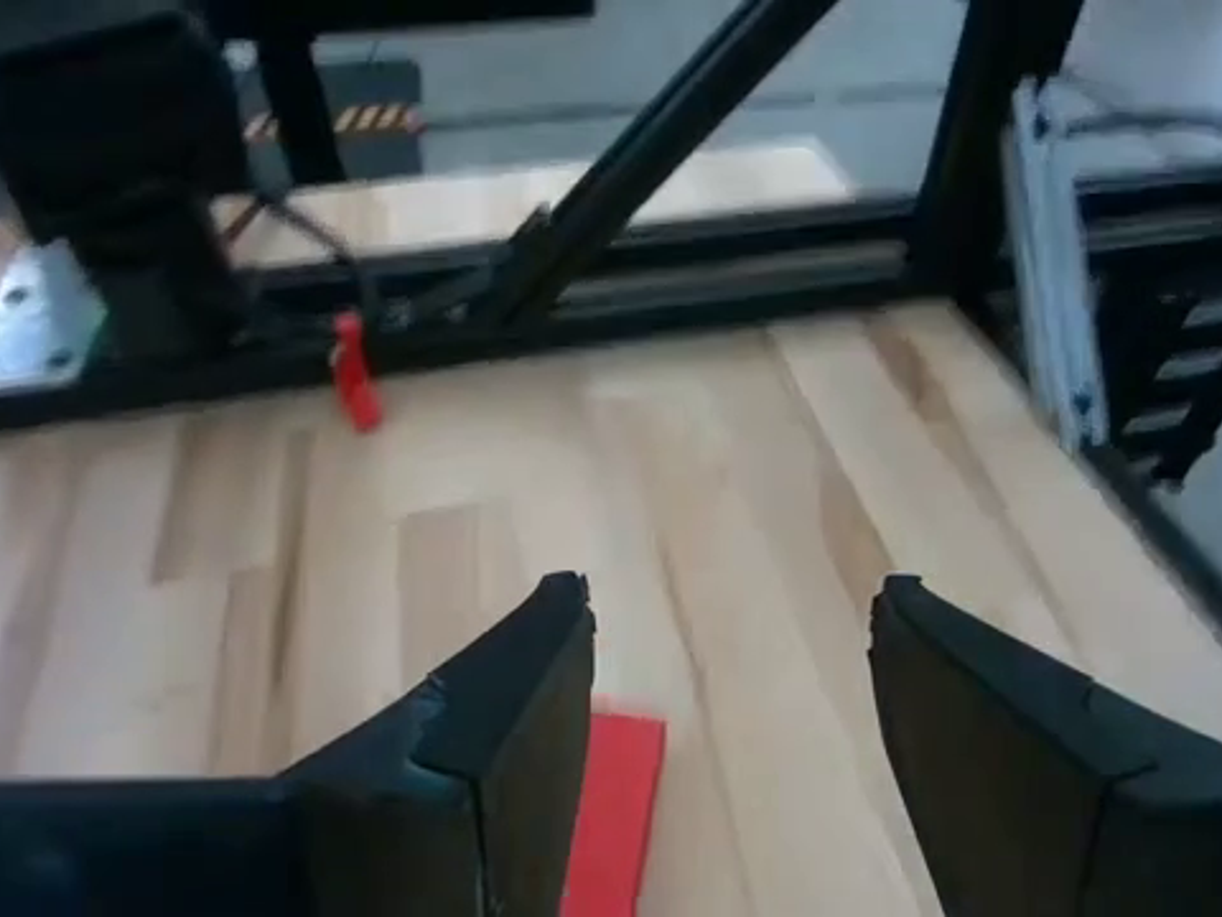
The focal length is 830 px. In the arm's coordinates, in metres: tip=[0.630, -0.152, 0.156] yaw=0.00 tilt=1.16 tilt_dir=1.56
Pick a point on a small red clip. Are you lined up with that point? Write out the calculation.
Small red clip: pixel (355, 375)
Spot straight below the gripper: below the image
Offset right in the image ≈ -0.136 m
Offset up in the image ≈ 0.210 m
Image right, in the arm's axes = (cos(yaw), sin(yaw)) = (cos(0.00), sin(0.00)) = (1.000, 0.000)
Image up, in the arm's axes = (-sin(yaw), cos(yaw)) = (0.000, 1.000)
Move = offset right × image right + offset up × image up = -0.136 × (1.000, 0.000) + 0.210 × (0.000, 1.000) = (-0.136, 0.210) m
Goal = tip + move = (0.630, -0.152) + (-0.136, 0.210) = (0.494, 0.058) m
Length of the move = √((-0.136)² + 0.210²) = 0.250 m
Lined up (within 0.02 m)? 0.250 ≥ 0.02, so no
